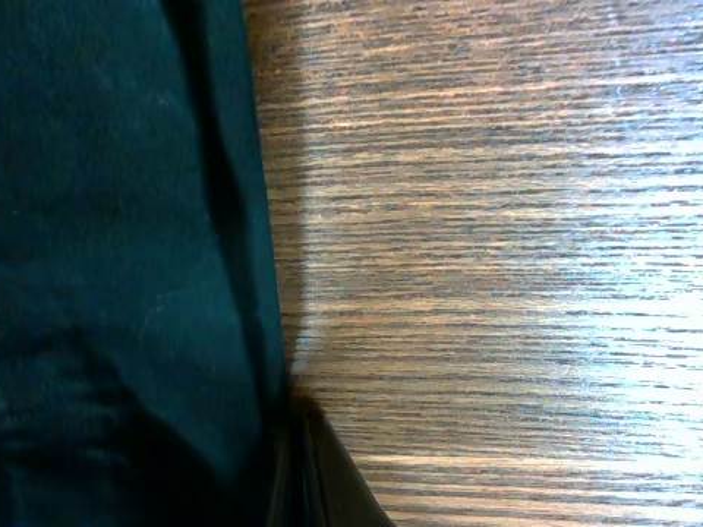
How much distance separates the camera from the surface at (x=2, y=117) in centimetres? 7.3
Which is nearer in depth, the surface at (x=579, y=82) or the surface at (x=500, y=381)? surface at (x=579, y=82)
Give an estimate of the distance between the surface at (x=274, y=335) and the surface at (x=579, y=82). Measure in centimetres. 6.1
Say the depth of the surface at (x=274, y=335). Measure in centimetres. 8.6
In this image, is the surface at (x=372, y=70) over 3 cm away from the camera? yep
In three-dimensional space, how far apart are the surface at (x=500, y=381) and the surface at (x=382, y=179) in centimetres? 4.2
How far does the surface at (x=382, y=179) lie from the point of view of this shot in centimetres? 7.3
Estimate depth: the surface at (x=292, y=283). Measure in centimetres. 8.2
